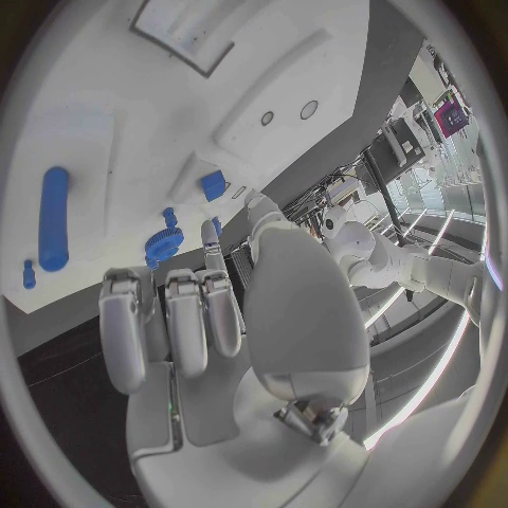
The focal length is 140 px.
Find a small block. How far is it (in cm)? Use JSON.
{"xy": [212, 185], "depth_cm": 12.7}
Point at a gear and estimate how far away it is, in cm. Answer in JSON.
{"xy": [160, 251], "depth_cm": 18.1}
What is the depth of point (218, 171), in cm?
13.0
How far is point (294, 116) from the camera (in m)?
0.11
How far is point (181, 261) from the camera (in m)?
0.37
